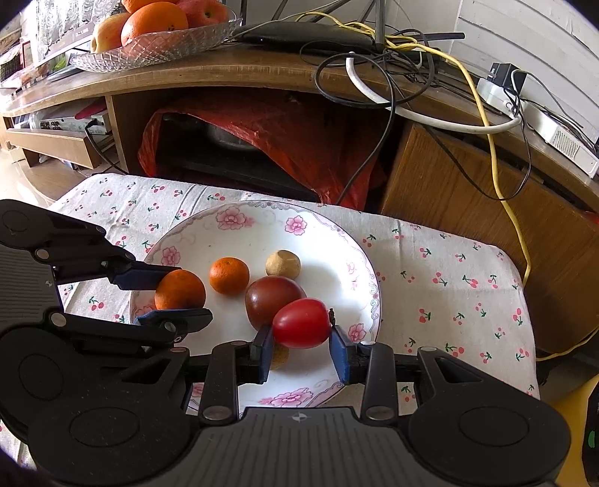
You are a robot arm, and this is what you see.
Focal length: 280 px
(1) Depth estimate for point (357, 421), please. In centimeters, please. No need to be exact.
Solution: Its depth is about 5 centimeters.
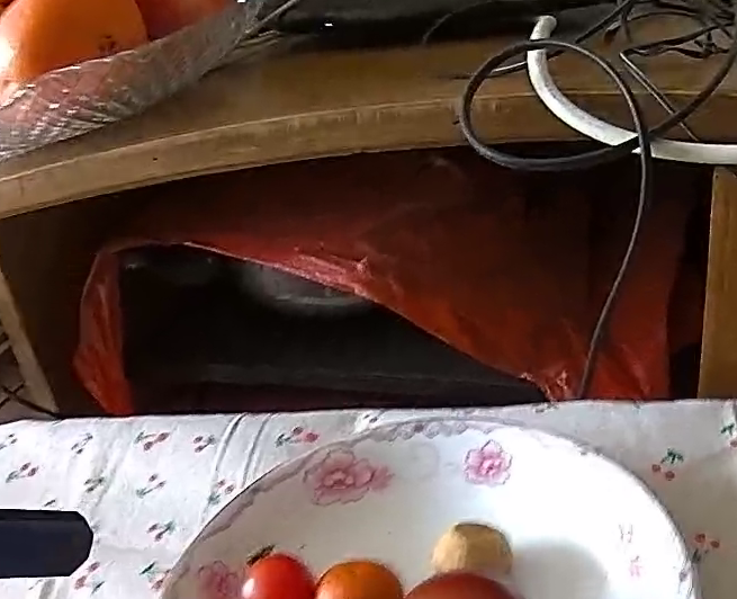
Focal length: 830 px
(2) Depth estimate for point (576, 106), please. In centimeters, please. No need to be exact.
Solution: Its depth is about 30 centimeters.
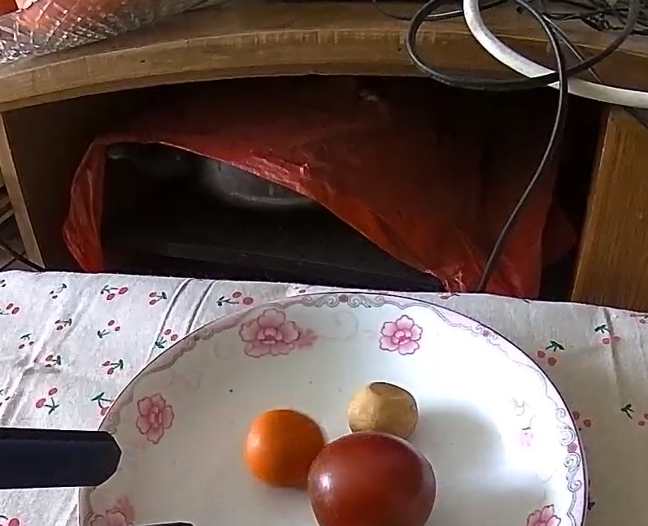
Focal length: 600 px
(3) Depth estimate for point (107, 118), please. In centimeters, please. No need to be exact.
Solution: Its depth is about 46 centimeters.
